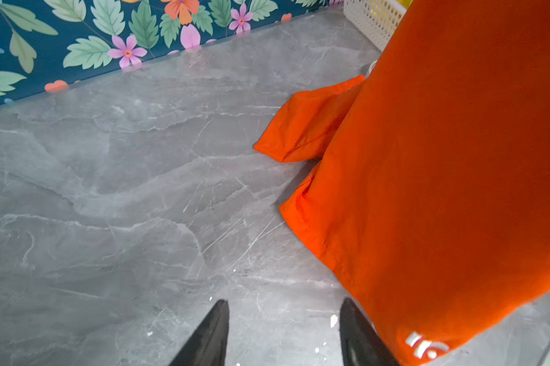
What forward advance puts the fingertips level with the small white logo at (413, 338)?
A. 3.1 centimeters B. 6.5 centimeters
B

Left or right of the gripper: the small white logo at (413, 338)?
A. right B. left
A

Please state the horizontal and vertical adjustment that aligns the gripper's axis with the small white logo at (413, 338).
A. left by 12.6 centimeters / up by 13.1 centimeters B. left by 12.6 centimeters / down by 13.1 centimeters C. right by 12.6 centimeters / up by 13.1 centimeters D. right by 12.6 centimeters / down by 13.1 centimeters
D

